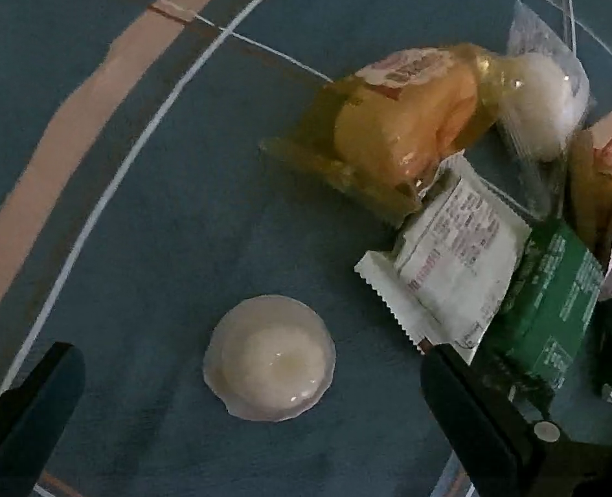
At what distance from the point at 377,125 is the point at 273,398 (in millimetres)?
92

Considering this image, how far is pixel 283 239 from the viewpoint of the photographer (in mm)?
154

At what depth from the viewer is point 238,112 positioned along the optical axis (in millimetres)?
163

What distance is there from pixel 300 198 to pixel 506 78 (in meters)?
0.114

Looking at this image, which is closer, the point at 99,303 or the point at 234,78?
the point at 99,303

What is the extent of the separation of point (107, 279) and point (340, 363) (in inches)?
3.71

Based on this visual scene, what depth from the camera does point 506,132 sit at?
6.75 inches

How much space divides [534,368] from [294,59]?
17.5cm

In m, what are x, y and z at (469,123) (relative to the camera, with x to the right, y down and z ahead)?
(0.069, -0.050, 0.149)

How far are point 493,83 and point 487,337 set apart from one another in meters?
0.107

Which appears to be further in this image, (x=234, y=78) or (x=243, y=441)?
(x=234, y=78)

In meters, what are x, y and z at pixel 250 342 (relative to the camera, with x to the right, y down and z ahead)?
(-0.016, 0.028, 0.116)

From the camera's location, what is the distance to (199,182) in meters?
0.153

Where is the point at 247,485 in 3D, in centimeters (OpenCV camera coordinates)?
(-1.9, 9.0, 13.1)

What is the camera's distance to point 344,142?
0.132 metres

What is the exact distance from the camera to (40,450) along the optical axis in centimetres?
6.5

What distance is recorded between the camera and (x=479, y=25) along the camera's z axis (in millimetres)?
210

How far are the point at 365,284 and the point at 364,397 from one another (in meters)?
0.045

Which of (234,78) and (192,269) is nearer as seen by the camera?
(192,269)

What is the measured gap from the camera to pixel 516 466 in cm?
6.2

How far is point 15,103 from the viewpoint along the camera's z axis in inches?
5.67
